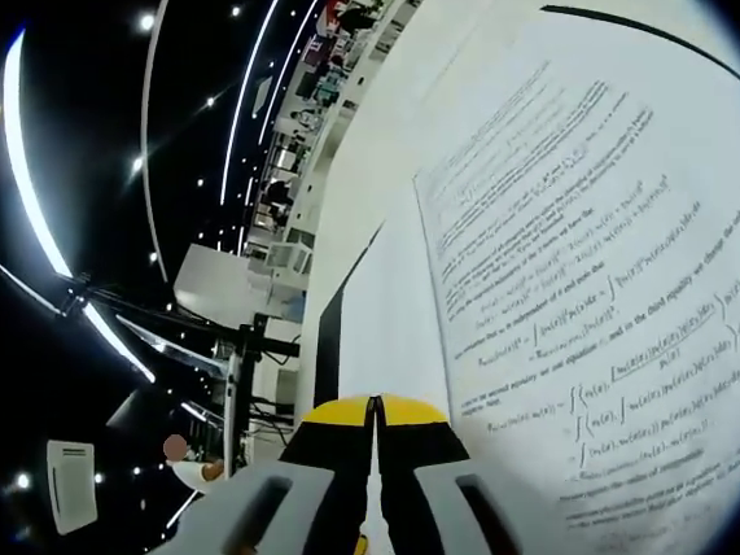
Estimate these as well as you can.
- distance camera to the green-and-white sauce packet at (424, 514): green-and-white sauce packet not visible
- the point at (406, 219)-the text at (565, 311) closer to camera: the text at (565, 311)
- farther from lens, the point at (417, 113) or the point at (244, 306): the point at (244, 306)
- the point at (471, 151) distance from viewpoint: 0.15 meters
